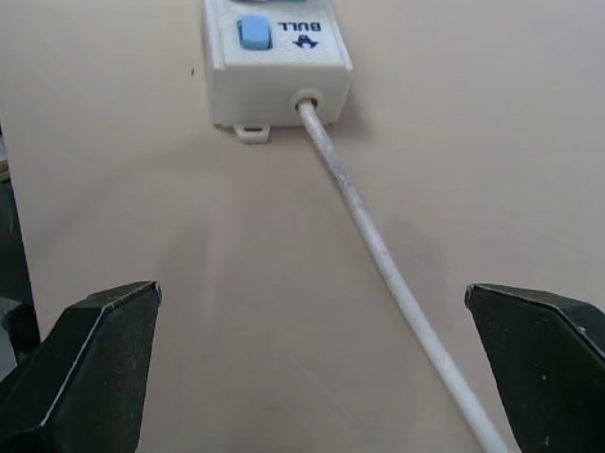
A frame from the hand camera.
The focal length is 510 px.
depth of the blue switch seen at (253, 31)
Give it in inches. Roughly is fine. approx. 8 inches
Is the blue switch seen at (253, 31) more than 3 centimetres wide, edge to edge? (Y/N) N
